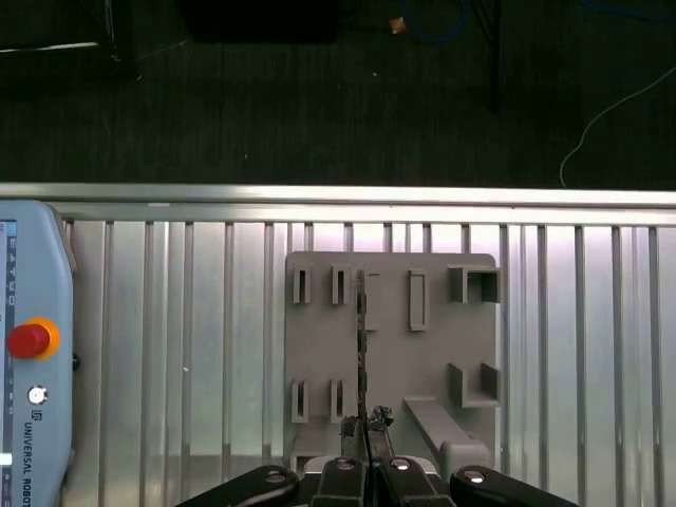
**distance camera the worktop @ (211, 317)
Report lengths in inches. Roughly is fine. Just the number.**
16

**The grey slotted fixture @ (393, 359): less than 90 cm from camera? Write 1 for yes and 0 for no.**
1

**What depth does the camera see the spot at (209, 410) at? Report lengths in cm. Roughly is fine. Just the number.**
41

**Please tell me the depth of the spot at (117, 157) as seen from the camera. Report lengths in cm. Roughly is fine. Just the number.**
121

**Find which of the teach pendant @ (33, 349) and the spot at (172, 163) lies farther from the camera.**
spot at (172, 163)

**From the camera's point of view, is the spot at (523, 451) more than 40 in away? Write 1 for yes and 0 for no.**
0

